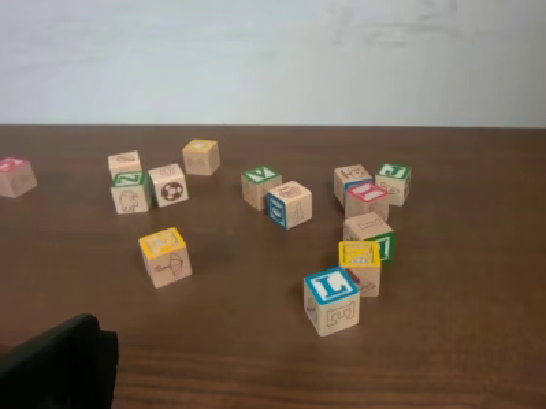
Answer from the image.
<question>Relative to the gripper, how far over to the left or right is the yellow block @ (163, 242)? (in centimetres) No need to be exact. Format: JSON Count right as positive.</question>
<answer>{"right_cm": -13}</answer>
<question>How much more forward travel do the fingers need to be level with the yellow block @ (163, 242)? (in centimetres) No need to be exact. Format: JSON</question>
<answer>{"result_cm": 22}</answer>
